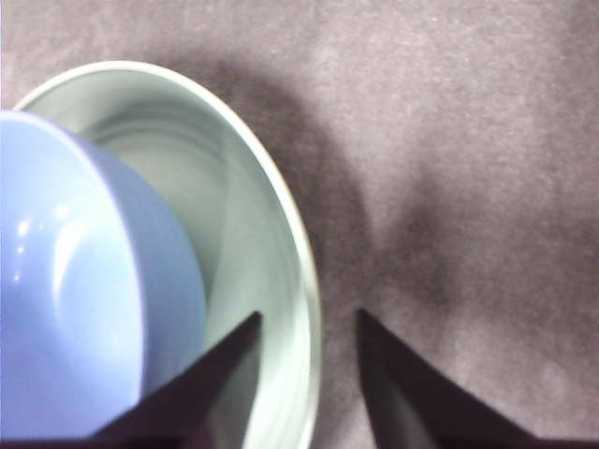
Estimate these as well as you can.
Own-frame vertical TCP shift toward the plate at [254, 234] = Up.
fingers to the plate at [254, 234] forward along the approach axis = 0.037 meters.
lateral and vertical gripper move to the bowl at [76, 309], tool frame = Left 0.097 meters; down 0.026 meters.
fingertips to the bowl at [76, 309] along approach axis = 0.049 meters.
